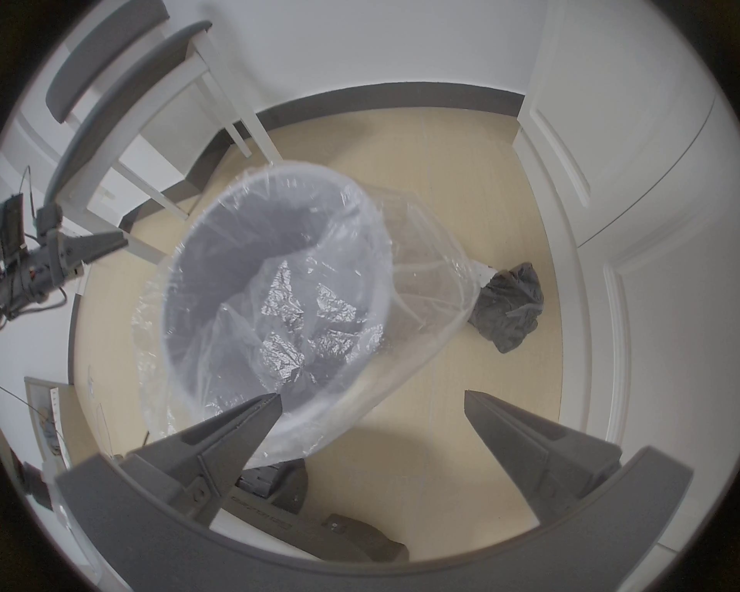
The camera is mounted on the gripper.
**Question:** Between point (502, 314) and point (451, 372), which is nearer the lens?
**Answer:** Point (502, 314).

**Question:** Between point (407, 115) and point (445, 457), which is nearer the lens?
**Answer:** Point (445, 457).

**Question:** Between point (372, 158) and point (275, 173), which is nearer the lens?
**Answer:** Point (275, 173).

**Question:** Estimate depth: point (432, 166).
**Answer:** About 42.6 centimetres.

